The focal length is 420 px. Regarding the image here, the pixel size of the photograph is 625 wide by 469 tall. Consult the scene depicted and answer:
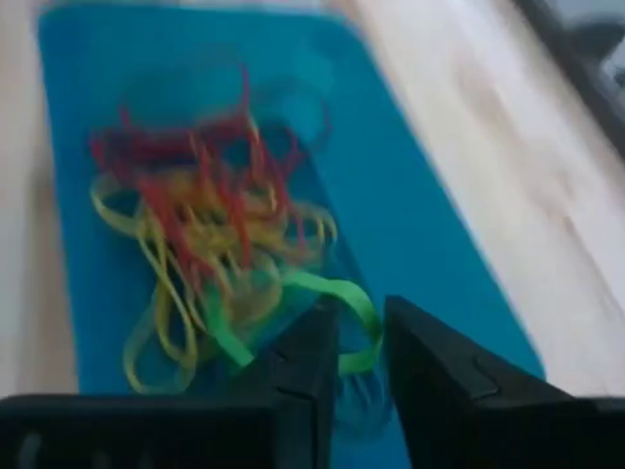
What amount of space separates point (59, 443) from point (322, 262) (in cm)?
16.4

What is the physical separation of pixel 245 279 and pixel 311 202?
2.46 inches

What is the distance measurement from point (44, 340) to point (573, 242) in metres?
0.290

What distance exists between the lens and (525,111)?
0.328 metres

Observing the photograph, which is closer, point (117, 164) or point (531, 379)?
point (531, 379)

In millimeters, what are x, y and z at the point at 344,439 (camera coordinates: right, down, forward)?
(12, 78, 161)

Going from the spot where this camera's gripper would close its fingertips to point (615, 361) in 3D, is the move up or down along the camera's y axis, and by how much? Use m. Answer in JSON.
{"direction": "down", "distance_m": 0.051}

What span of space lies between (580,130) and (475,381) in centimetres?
35.3

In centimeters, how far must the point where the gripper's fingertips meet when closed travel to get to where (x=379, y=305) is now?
8.9

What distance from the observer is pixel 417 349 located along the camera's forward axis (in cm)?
7.9

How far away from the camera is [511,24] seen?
397 millimetres

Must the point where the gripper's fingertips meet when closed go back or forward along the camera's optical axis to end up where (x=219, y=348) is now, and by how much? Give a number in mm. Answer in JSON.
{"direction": "forward", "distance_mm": 47}

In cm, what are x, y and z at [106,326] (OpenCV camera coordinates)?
(-7.8, 3.5, 16.0)

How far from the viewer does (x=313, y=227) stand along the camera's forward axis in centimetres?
20.7

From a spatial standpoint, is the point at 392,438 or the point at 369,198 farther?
the point at 369,198

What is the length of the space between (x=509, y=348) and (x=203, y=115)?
6.61 inches

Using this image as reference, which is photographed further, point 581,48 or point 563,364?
point 581,48

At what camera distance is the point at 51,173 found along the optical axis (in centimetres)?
18.8

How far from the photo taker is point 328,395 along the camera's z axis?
0.075 meters

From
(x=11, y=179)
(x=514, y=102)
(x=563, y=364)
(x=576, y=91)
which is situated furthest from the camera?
(x=576, y=91)

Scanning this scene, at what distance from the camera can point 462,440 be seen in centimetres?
6.1

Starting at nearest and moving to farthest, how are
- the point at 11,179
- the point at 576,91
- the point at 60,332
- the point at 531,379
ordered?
the point at 531,379
the point at 60,332
the point at 11,179
the point at 576,91

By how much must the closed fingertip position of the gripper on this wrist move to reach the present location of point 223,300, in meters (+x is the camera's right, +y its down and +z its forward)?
(-0.047, 0.006, 0.055)

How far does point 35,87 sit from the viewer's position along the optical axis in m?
0.207

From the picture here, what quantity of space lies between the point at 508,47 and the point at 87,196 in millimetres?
362

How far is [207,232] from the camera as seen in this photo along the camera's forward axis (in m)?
0.180

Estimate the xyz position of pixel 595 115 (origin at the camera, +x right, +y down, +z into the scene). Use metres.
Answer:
(0.241, -0.102, 0.353)
